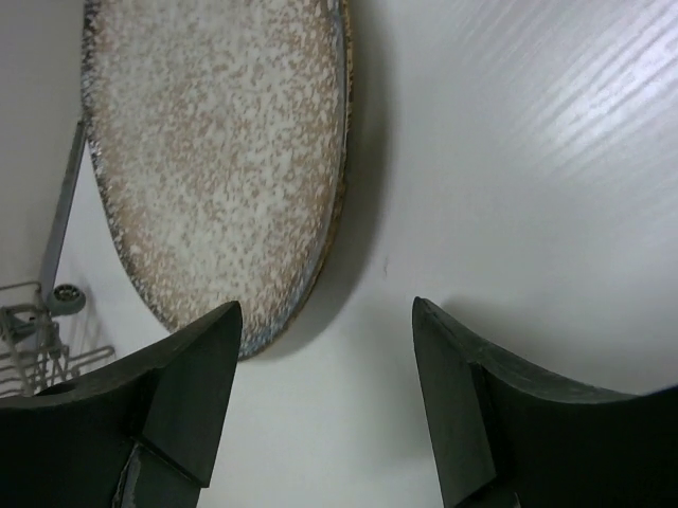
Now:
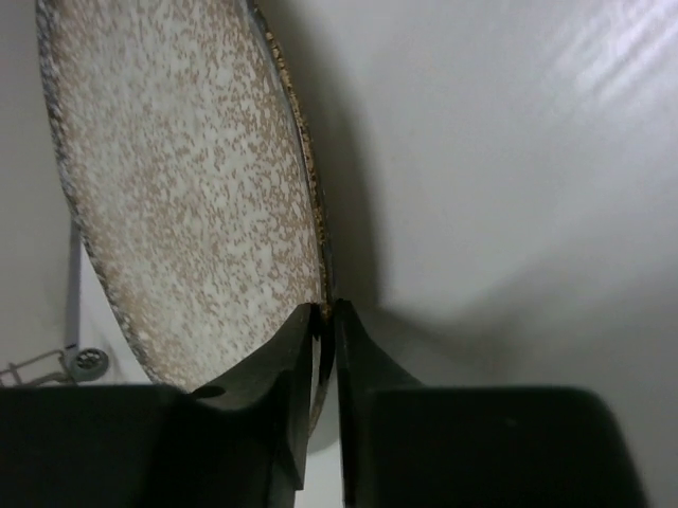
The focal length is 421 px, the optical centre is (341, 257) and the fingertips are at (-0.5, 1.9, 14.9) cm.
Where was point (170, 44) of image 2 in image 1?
out of view
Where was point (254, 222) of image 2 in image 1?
[280, 131]
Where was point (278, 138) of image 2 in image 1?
[319, 55]
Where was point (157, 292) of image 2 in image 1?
[160, 205]
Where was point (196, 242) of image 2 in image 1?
[215, 153]
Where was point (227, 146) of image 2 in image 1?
[267, 63]
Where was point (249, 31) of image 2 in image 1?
out of view
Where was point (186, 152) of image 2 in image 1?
[224, 69]
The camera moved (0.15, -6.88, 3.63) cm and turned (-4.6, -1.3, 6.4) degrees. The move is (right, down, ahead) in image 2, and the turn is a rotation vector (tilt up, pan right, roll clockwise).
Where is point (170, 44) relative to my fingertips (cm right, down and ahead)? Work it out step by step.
Same point in image 1: out of view, so can't triangulate
Depth by eye ≈ 17.2 cm
Right of the camera ≈ -7.1 cm
Down from the camera ≈ -8.8 cm
From the fingertips = (right, down, depth) - fingertips = (-7.1, -8.8, 17.2) - (-0.5, 1.9, 14.9) = (-6.6, -10.7, 2.3) cm
Is that point where the fingertips would close? no
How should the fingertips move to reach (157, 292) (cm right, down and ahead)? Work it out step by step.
Same point in image 1: (160, 205)
Lens distortion: small
Corrected for the turn = (160, 205) rotated by (4.6, 1.3, -6.4) degrees = (163, 191)
Parallax in y = 191 - 292 = -101 px
Pixels from centre = 191 - 257 = -66 px
Depth = (focal length * move down - pixels from centre * move ahead) / parallax = (421 * (-6.88) - (-66) * 3.63) / (-101) = (-2896.48 - (-239.58)) / (-101) = -2656.9 / (-101) = 26.3 cm
Right of the camera = (x - centre x) * depth / focal length = (157 - 341) * 26.3 / 421 = -11.5 cm
Down from the camera = (y - centre y) * depth / focal length = (292 - 257) * 26.3 / 421 = 2.2 cm
From the fingertips = (right, down, depth) - fingertips = (-11.5, 2.2, 26.3) - (-0.5, 1.9, 14.9) = (-11.0, 0.3, 11.4) cm
Is that point where the fingertips would close? no
